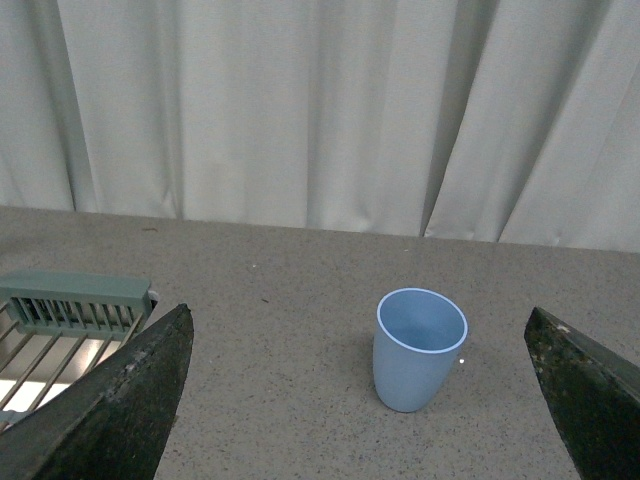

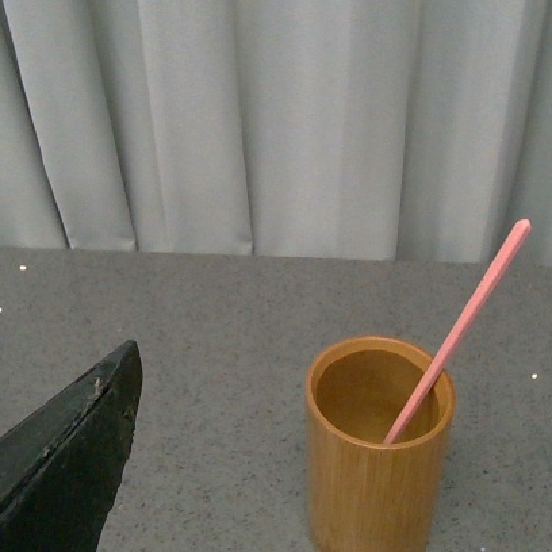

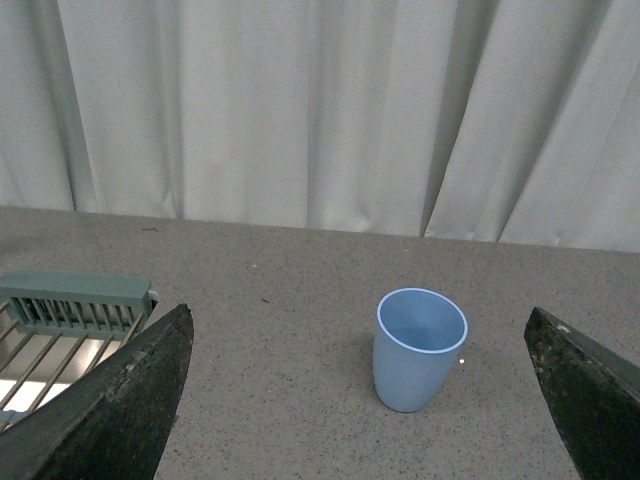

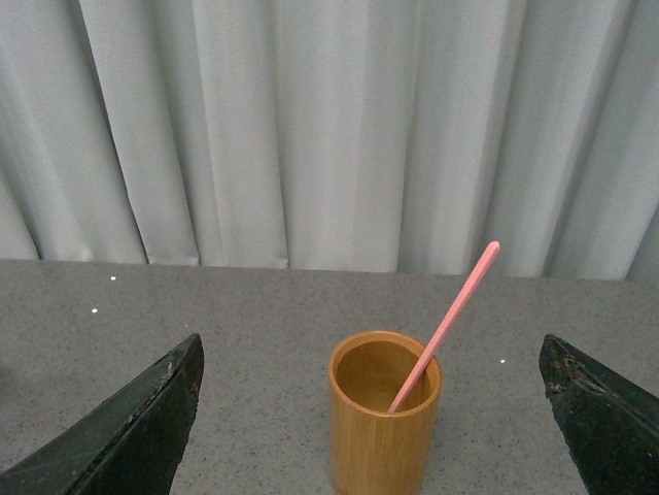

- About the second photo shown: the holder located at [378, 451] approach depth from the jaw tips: 4 inches
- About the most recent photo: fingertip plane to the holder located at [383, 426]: 4 inches
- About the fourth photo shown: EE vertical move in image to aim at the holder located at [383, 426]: down
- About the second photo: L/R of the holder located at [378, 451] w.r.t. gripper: right
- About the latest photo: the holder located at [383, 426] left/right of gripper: right
